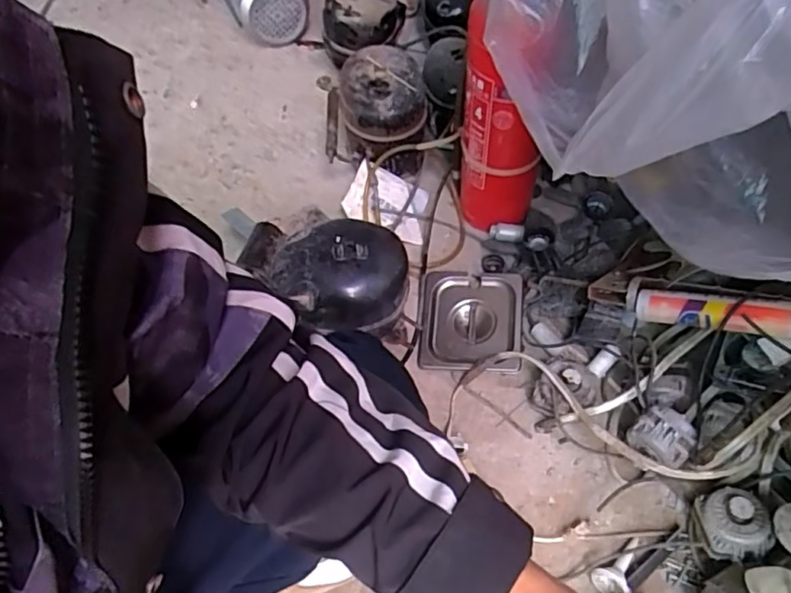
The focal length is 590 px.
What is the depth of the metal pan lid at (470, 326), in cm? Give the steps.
Edge pixels: (418, 320), (521, 320)
Physical size ≈ 16.6 cm
Size in pixels = 521 - 418 = 103 px
Distance from the camera = focal length × physical size / size in pixels = 590 × 16.6 / 103 = 95.1 cm
